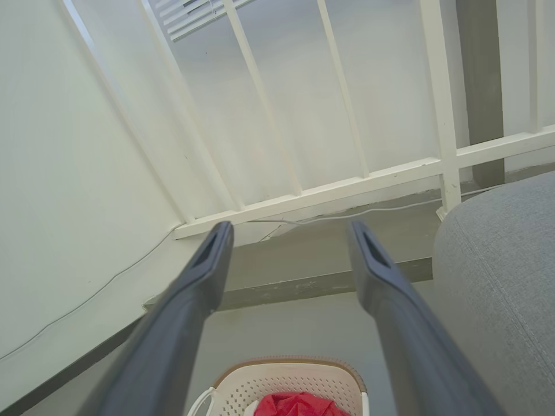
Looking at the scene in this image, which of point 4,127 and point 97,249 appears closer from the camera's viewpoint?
point 4,127

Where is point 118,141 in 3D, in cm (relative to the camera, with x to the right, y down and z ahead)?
(-47.0, -19.8, 83.2)

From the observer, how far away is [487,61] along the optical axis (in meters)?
0.738

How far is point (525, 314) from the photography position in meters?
0.245

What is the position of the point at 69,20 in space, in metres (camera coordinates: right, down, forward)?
(-0.547, -0.493, 0.714)

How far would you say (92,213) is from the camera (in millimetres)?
825

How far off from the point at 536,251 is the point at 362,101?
0.730 m

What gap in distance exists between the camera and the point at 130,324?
940mm

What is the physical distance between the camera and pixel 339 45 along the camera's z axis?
0.830 metres

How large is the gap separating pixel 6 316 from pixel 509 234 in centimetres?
113.6

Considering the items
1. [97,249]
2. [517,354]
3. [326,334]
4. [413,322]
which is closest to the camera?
[413,322]

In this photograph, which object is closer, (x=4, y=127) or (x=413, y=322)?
(x=413, y=322)

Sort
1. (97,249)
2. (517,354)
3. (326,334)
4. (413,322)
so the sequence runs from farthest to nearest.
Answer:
(97,249), (326,334), (517,354), (413,322)

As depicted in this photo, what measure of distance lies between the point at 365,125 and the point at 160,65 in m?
0.671

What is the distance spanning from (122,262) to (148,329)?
957 mm

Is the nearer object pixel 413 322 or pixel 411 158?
pixel 413 322

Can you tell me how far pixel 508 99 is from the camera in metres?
0.761

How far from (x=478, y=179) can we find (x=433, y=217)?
0.221 metres

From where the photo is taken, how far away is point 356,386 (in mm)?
428

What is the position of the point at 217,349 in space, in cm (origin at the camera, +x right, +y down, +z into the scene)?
(-16.4, 38.6, 76.7)

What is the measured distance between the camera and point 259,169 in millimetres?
1053

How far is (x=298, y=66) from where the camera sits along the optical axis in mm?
879

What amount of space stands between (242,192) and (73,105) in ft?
1.861
